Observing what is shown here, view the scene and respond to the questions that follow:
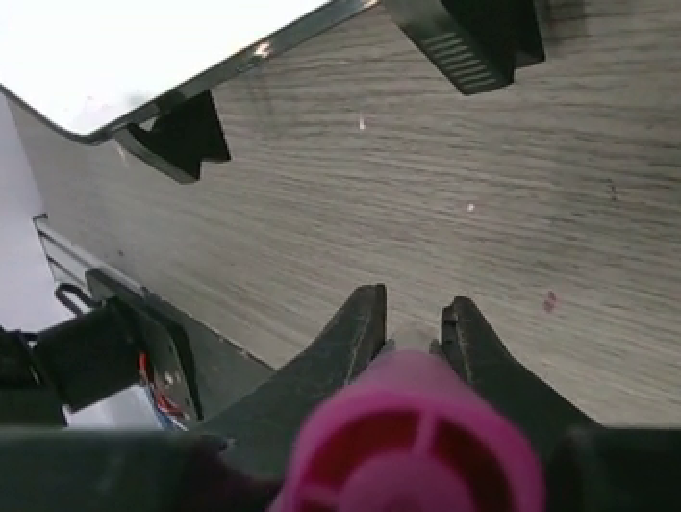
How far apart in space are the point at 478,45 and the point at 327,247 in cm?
15.2

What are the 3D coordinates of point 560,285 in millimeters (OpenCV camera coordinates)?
(55, 7, 183)

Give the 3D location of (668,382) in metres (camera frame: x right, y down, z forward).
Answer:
(0.075, 0.029, 0.165)

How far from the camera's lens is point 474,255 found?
0.684 feet

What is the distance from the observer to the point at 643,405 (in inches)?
6.88

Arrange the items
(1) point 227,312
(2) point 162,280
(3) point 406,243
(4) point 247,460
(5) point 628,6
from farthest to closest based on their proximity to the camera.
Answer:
1. (2) point 162,280
2. (1) point 227,312
3. (3) point 406,243
4. (5) point 628,6
5. (4) point 247,460

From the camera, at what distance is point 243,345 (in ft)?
1.340

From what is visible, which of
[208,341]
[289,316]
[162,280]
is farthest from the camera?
[162,280]

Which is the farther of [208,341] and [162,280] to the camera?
[162,280]

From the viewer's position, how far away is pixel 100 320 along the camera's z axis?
543 mm

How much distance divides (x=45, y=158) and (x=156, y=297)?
221 millimetres

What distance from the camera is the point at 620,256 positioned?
16.3 centimetres

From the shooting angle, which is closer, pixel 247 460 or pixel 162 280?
pixel 247 460

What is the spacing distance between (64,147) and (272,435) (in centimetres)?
55.8

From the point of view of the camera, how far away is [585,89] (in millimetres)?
153

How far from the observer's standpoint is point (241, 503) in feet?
0.156

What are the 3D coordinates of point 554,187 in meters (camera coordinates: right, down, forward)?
(0.050, -0.016, 0.172)

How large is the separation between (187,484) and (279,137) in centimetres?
24.9

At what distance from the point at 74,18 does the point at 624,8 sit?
0.536 ft

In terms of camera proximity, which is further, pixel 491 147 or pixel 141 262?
pixel 141 262

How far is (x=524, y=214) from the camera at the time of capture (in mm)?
185

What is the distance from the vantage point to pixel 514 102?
17.3 cm

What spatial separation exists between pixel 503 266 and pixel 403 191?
0.043 m
